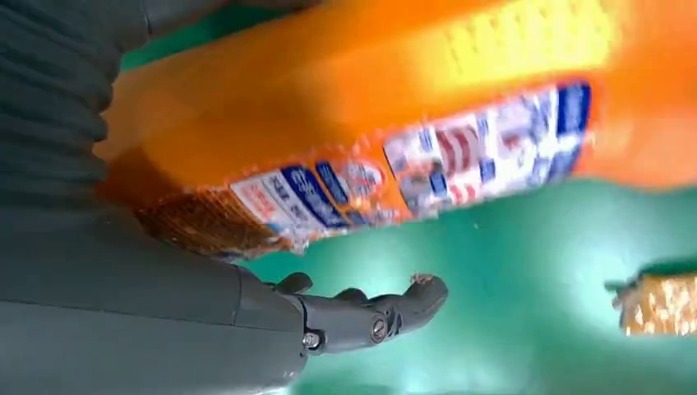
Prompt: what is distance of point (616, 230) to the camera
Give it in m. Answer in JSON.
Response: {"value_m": 0.174}

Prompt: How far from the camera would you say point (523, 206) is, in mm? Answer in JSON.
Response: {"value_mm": 168}

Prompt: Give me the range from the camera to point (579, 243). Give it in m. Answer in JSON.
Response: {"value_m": 0.184}

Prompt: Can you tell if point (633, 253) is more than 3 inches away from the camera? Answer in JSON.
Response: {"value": true}

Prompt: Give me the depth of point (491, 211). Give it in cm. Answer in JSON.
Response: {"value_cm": 17.2}

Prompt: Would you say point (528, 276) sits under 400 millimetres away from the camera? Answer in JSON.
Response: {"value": true}

